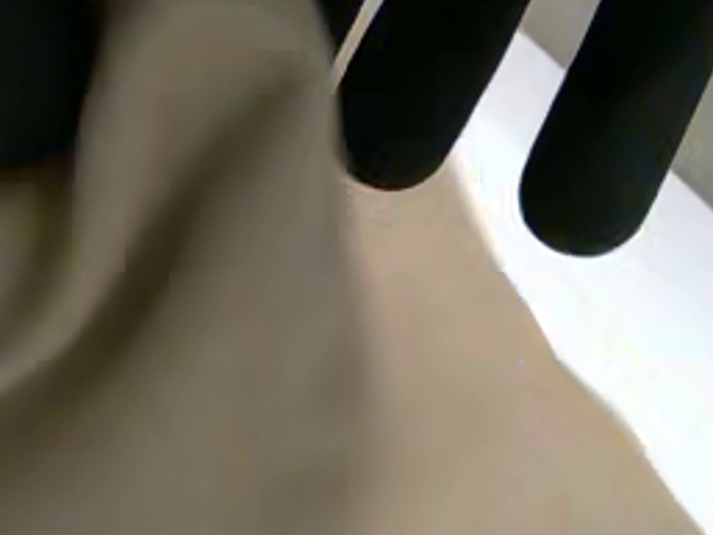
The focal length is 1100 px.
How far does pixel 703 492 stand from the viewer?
403mm

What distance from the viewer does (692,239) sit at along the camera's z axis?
56.5cm

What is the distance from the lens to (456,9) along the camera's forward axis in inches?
5.40

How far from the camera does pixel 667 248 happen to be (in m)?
0.532

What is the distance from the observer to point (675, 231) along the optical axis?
557 millimetres

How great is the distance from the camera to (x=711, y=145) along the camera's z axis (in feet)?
2.051

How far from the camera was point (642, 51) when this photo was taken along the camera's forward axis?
0.130 metres

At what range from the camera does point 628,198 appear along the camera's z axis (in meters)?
0.137

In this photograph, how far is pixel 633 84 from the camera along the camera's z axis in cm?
13.1
